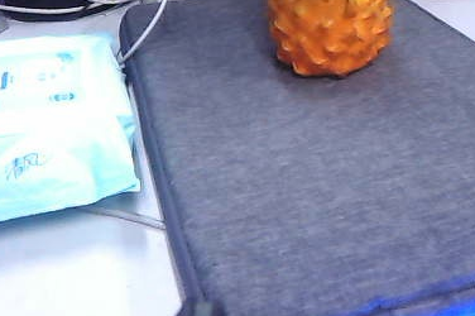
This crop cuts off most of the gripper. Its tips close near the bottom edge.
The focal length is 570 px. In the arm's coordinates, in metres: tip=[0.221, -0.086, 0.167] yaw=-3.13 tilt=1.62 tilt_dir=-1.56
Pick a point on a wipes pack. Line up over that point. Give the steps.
Wipes pack: at (20, 127)
Where the gripper would land: below the picture
Gap right in the picture ≈ -0.142 m
Gap up in the picture ≈ 0.221 m
Picture right, in the arm's axes = (cos(yaw), sin(yaw)) = (cos(-3.13), sin(-3.13)) = (-1.000, -0.012)
Picture up, in the arm's axes = (-sin(yaw), cos(yaw)) = (0.012, -1.000)
Move = gap right * picture right + gap up * picture up = -0.142 * (-1.000, -0.012) + 0.221 * (0.012, -1.000) = (0.145, -0.219) m
New position = tip + move = (0.221, -0.086) + (0.145, -0.219) = (0.366, -0.305) m
Length of the move = sqrt(0.145^2 + (-0.219)^2) = 0.263 m
Lined up already (within 0.02 m)? 0.263 >= 0.02, so no
